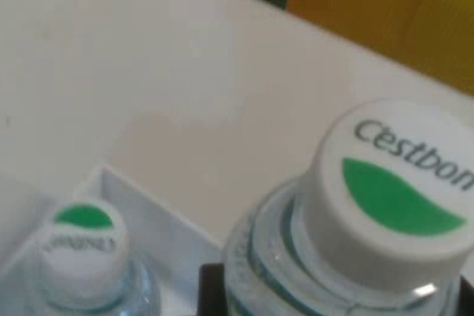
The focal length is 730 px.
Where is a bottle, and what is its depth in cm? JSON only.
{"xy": [91, 291], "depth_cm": 27.4}
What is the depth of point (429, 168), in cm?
12.6
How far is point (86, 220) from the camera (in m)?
0.264
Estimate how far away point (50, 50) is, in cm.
54.2
